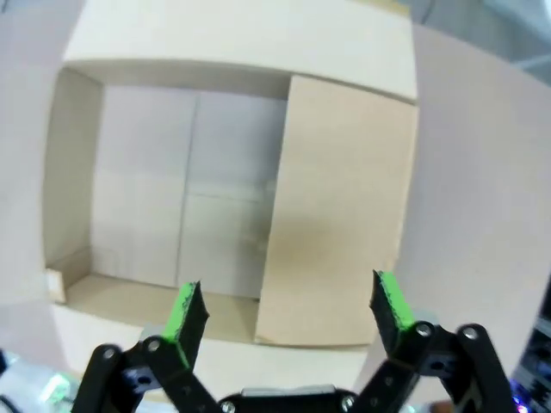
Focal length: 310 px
What depth would a depth sensor at the camera report for the spot at (116, 120)? No need to be exact. Answer: 341 mm
Depth of the spot at (535, 125) from the viewer? No need to be exact. Answer: 379 mm
What distance separates the spot at (454, 193) from the spot at (116, 120)? No need to be exact. Answer: 455 mm
How far away from the viewer does the spot at (454, 193) sit? No need to be exact. Answer: 387 mm
For this image, determine the depth of the spot at (417, 281). No need to be exact. Answer: 404 mm
